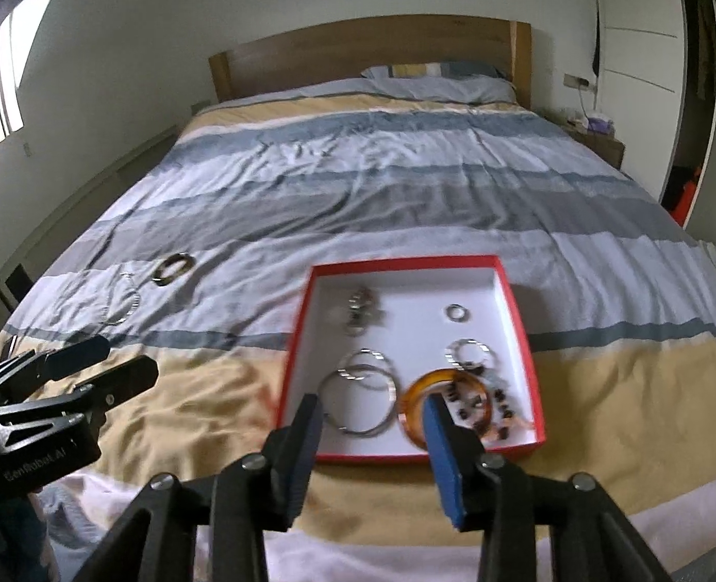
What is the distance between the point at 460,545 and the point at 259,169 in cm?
82.0

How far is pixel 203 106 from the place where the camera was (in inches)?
66.85

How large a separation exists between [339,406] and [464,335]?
13.8 cm

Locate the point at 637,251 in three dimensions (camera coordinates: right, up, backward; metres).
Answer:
(0.415, 0.071, -0.333)

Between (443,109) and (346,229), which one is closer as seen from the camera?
(346,229)

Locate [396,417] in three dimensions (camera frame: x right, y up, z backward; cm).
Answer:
(3.2, -10.5, -24.8)

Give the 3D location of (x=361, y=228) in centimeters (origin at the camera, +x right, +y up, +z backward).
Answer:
(0.4, 9.1, -45.5)

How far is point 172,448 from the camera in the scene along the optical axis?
8.82 inches

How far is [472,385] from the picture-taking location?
9.72 inches

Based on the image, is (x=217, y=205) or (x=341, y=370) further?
(x=217, y=205)

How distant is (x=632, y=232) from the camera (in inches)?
14.53

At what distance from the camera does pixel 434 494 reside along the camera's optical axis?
18.8cm

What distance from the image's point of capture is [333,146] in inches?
31.86

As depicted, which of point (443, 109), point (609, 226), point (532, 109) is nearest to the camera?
point (609, 226)

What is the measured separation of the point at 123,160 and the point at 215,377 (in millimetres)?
1915

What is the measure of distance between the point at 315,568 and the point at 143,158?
223.8 centimetres

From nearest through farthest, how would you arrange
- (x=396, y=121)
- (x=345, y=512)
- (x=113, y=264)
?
(x=345, y=512)
(x=113, y=264)
(x=396, y=121)

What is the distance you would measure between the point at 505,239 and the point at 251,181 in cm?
56.8

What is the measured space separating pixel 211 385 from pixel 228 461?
8.4 cm

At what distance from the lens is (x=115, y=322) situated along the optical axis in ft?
1.268

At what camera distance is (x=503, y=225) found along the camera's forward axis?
416 mm

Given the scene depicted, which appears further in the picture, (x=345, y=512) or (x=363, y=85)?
(x=363, y=85)

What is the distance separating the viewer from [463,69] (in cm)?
128.3
